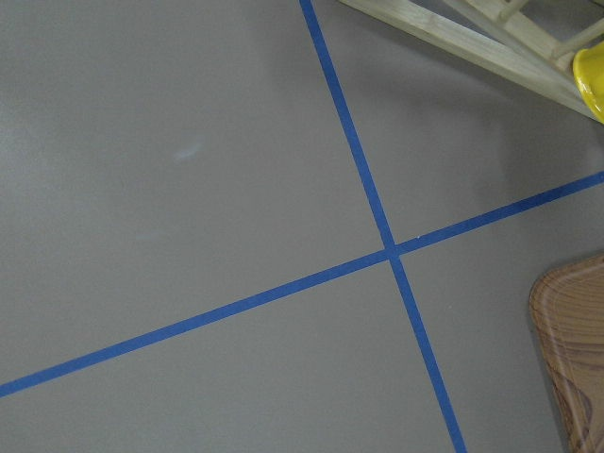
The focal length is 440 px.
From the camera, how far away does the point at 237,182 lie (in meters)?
0.39

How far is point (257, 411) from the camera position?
1.269 feet

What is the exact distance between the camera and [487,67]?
1.273 feet

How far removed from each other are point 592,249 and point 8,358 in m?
0.53

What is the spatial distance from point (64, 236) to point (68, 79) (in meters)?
0.14

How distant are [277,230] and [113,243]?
0.469 ft

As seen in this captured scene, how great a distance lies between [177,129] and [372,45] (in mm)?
188

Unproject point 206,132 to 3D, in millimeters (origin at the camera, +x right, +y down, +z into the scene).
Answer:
(-84, -84, 384)

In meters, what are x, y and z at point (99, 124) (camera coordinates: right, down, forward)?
(-0.176, -0.091, 0.380)

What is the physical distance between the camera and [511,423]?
39.6cm

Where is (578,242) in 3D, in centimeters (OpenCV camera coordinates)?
(25.3, 1.3, 40.0)

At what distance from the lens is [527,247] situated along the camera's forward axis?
39.8 cm

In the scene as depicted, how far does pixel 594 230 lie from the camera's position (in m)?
0.40

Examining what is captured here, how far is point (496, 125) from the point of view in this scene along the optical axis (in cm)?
39.6

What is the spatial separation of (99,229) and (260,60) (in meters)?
0.20

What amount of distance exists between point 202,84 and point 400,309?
0.870ft

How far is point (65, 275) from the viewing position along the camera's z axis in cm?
37.9

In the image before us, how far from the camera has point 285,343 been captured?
38.8 cm
